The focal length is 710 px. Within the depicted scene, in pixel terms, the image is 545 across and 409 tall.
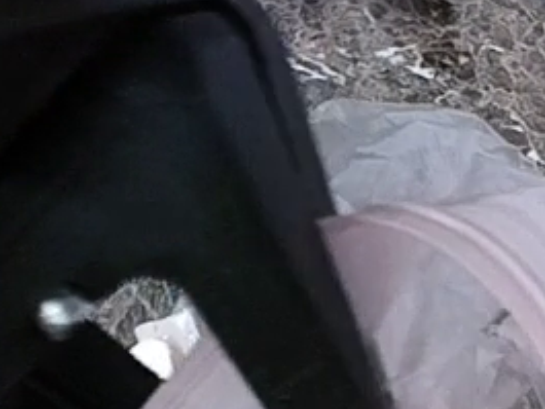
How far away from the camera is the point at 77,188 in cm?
5.4

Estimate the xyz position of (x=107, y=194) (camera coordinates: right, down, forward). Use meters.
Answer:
(-0.013, -0.001, 0.055)

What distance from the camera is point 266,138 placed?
0.062 m

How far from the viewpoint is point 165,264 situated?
2.29 inches

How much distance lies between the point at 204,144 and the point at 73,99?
0.011 meters

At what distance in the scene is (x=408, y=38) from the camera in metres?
0.471

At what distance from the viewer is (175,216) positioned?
5.6 cm

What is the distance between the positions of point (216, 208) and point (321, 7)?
0.471m

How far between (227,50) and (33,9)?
24mm

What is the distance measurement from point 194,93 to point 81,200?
12 millimetres

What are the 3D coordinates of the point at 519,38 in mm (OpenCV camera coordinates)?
(168, -116, 456)

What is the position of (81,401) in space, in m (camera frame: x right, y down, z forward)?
(-0.025, 0.025, 0.086)

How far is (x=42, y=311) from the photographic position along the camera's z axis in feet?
0.196

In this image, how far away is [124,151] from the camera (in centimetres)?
5.3

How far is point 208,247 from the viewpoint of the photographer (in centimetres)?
5.8

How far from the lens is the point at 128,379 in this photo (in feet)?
0.297
